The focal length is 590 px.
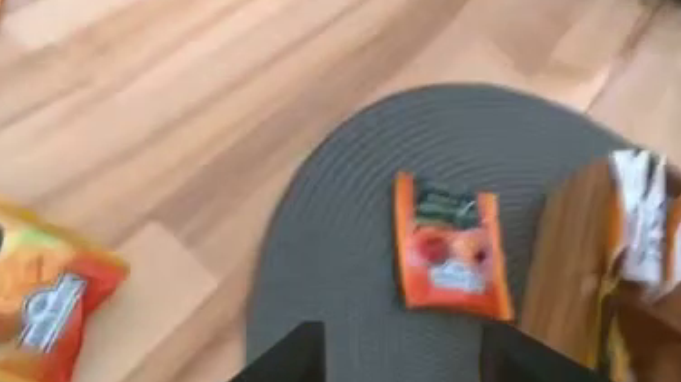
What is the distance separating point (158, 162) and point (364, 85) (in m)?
0.134

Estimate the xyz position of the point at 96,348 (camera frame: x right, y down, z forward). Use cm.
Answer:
(-9.6, 6.2, 22.7)

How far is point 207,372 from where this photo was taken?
0.238 m

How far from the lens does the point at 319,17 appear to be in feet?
1.202

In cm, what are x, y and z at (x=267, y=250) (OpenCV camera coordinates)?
(-3.4, 2.8, 27.4)

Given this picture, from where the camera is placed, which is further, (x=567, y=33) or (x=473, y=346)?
(x=567, y=33)

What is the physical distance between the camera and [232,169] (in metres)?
0.291

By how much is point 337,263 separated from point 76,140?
0.131 m

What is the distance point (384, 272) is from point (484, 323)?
0.200ft

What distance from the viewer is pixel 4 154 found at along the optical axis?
251 millimetres

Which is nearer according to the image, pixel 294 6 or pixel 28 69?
pixel 28 69

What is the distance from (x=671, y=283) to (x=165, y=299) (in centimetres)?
23.5

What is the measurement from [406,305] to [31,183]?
0.582 feet

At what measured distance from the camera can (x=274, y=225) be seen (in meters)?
0.282

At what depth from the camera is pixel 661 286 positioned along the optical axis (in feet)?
0.902

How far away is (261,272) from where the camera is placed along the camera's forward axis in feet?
0.878

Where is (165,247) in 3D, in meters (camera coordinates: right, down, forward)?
(-0.077, 0.025, 0.258)

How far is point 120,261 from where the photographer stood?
0.238 m

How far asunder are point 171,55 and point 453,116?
0.169 m

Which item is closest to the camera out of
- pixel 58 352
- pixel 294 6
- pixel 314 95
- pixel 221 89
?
pixel 58 352

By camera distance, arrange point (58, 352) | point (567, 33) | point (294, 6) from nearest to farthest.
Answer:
point (58, 352)
point (294, 6)
point (567, 33)

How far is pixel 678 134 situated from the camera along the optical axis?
0.463m

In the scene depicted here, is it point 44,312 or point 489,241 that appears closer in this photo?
point 44,312
